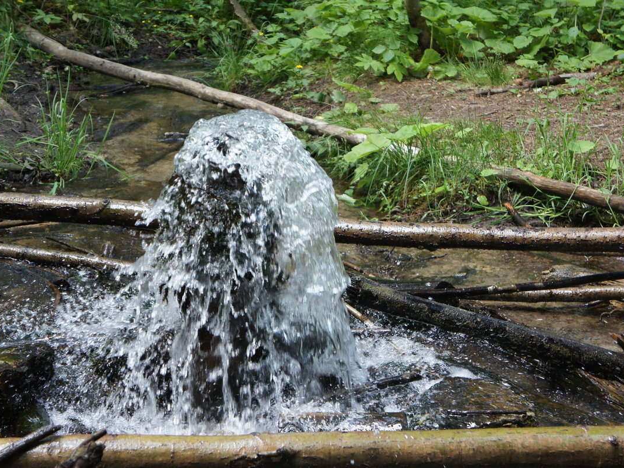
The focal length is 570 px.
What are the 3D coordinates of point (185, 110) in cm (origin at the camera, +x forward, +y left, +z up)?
(708, 157, 153)

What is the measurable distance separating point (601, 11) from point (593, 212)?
3.97 m

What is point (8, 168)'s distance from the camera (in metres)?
4.94

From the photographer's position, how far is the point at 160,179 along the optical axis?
5206 millimetres

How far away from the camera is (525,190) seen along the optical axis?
4.45 meters

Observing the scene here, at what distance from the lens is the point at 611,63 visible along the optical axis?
6.61m

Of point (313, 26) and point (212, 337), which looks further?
point (313, 26)

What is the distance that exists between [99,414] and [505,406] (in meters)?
1.62

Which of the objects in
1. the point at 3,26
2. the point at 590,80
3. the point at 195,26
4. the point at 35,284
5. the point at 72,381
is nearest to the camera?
the point at 72,381

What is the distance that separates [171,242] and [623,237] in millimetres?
2225

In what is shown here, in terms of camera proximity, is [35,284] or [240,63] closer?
[35,284]

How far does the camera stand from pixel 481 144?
469 centimetres

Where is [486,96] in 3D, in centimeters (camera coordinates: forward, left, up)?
(627, -191, 150)

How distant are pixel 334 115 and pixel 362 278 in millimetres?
3271

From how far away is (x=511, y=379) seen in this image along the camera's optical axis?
8.37ft

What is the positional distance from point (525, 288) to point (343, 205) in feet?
6.97

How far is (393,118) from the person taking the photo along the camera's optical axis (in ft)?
18.1

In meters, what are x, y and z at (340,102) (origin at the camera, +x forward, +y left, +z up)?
(6.42, -0.32, 1.48)

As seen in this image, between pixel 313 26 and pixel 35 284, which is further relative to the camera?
pixel 313 26

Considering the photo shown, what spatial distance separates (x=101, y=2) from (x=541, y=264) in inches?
336

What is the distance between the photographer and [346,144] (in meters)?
5.39

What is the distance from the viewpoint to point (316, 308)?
8.56 feet

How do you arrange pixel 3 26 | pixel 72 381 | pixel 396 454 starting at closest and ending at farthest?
pixel 396 454 → pixel 72 381 → pixel 3 26
